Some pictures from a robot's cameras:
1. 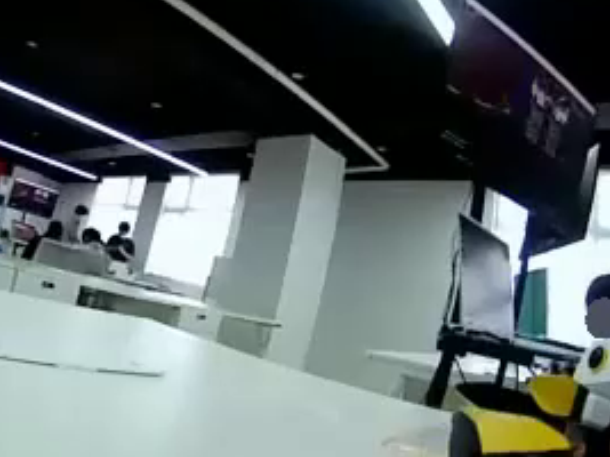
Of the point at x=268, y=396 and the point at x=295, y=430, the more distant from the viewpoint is the point at x=268, y=396.
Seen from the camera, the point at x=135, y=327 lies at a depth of 104 cm.
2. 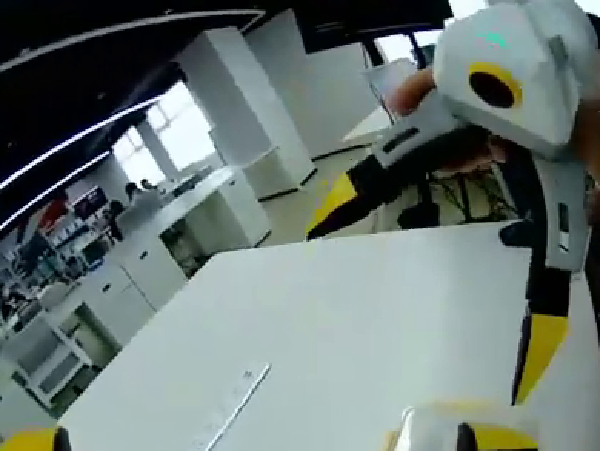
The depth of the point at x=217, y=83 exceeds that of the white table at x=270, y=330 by 332 cm.
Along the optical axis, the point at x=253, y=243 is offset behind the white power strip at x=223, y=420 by 270 cm.
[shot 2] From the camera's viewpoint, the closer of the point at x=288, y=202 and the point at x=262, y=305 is the point at x=262, y=305.
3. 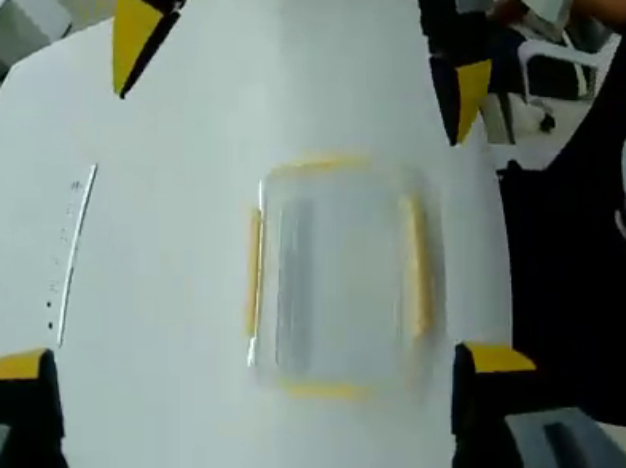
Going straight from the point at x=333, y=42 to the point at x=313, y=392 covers 47 cm.
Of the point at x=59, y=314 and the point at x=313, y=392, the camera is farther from the point at x=59, y=314.
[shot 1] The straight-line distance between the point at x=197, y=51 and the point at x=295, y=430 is 368 cm.
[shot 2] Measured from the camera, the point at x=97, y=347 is 234 cm away.
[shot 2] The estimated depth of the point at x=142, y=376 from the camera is 70 cm.
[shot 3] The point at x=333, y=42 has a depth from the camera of 45 cm.
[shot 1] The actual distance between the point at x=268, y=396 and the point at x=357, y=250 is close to 490 cm.
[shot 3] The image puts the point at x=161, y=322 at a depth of 36 cm.
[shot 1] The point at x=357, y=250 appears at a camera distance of 551 cm.
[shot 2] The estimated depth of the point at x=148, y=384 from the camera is 66 cm.
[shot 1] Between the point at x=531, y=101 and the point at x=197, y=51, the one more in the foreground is the point at x=531, y=101.
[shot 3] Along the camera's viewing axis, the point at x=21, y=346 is 36 cm out.
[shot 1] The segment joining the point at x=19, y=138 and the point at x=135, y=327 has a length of 542 cm.
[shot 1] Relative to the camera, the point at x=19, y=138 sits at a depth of 521 cm.
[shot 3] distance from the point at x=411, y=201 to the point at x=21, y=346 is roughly 59 cm
